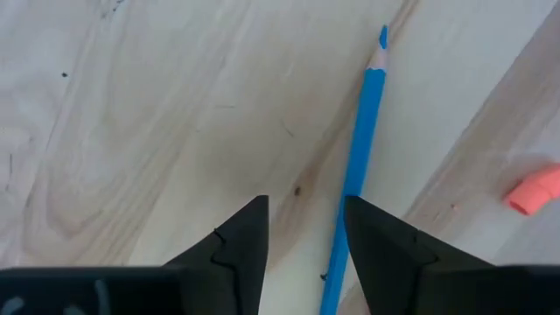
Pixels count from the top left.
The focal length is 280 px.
How far should the hand move laterally to line up with the pink-red eraser at [534, 189]? (in centimetres) Answer in JSON. Count left as positive.

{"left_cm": -8.6}

How far forward along the approach axis does the blue pencil at [358, 166] sit relative to the gripper's fingertips? (in centimetres) Answer in JSON.

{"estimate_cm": 0.6}

Homework: in the wrist camera image, how far above or below the gripper axis is the blue pencil at [358, 166]? (in centimetres) Answer in JSON. Positive means down.

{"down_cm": -1.5}

Gripper needs to go left or right to reach the blue pencil at [358, 166]? Answer in JSON.

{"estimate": "right"}

